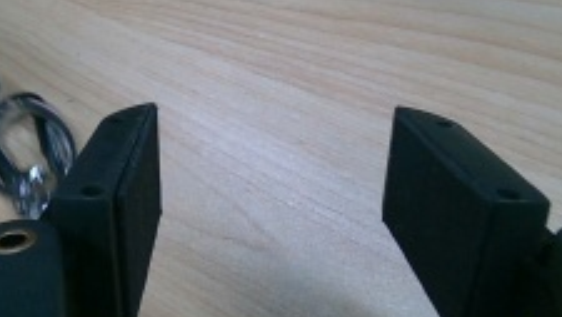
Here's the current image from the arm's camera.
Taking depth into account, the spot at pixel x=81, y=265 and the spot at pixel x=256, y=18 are 13 cm apart.
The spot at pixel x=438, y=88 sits 16 cm from the camera.
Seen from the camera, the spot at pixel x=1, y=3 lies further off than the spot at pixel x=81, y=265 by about 13 cm.
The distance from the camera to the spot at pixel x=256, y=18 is 18 cm.
